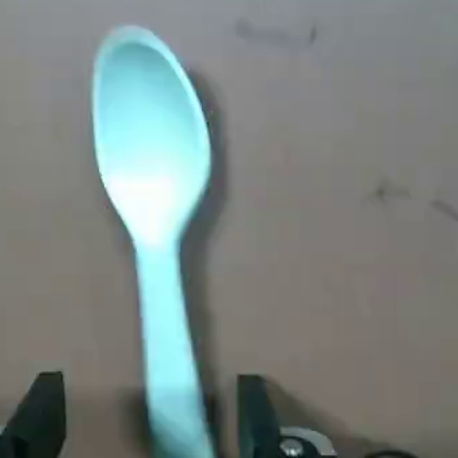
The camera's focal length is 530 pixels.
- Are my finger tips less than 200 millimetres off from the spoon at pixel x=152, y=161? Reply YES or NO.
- YES
